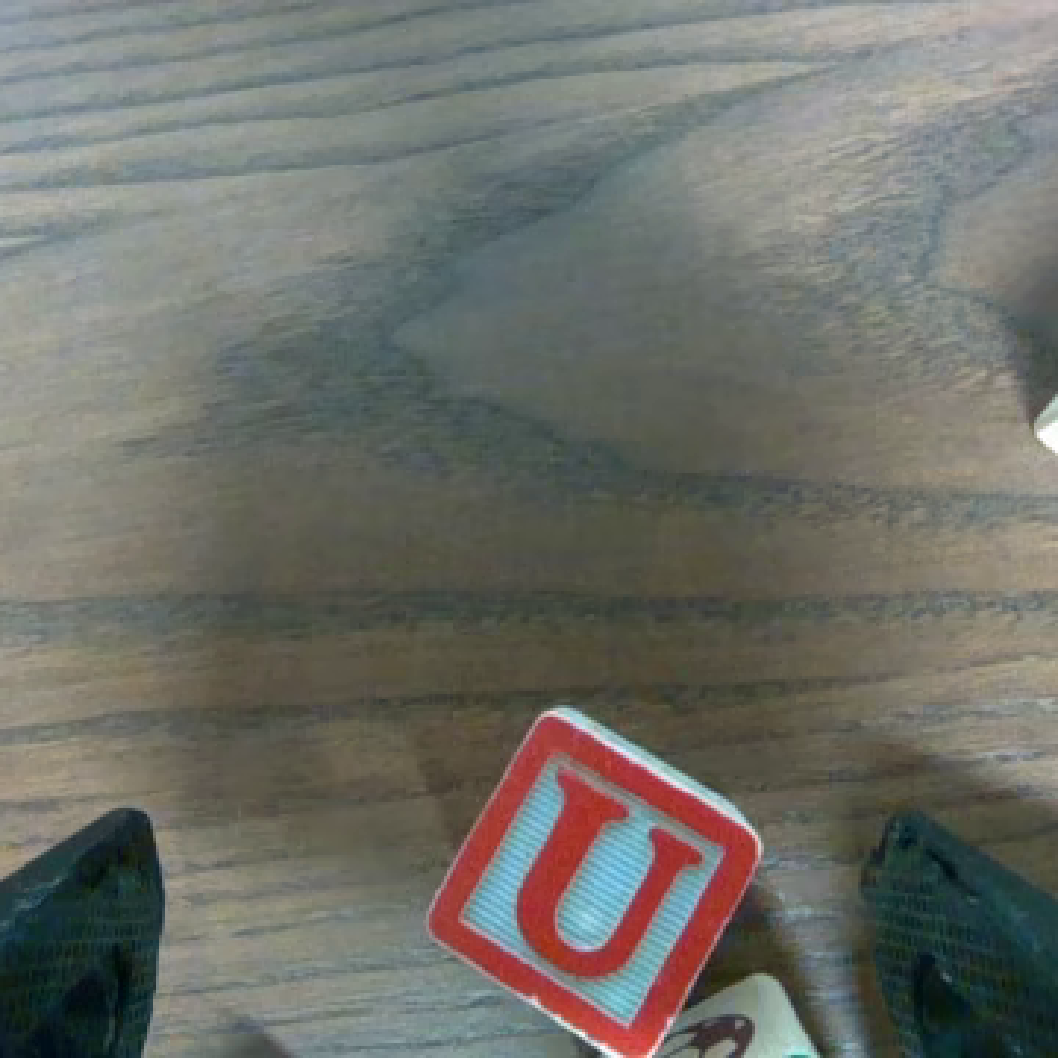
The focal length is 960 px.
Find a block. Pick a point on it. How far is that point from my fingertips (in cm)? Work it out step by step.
Where the fingertips would meet: at (496, 868), depth ≈ 9.5 cm
Block: at (606, 862), depth ≈ 11.0 cm
Forward = object depth - fingertip depth = 11.0 - 9.5 = 1.5 cm
Right of the fingertips ≈ 1.3 cm
Down from the fingertips ≈ 0.5 cm
Distance = √(forward² + right² + down²) = √(1.5² + 1.3² + 0.5²) = 2.0 cm
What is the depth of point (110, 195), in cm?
16.7
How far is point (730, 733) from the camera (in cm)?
14.0
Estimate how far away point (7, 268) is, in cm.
16.7
